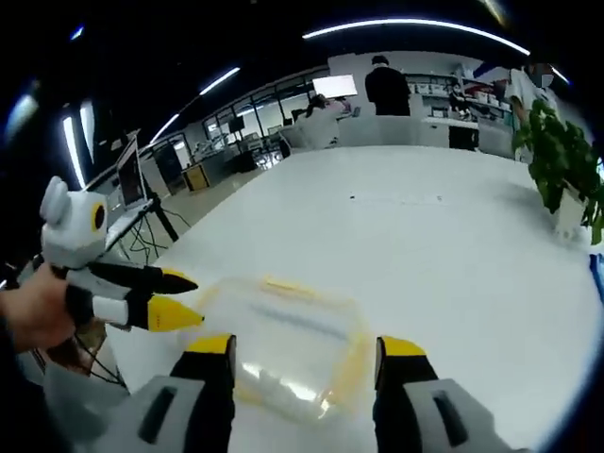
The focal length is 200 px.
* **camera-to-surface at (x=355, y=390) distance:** 15 centimeters
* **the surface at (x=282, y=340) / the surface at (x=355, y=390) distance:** 11 centimeters
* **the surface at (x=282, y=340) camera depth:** 22 centimeters
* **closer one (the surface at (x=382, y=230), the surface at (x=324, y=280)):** the surface at (x=324, y=280)
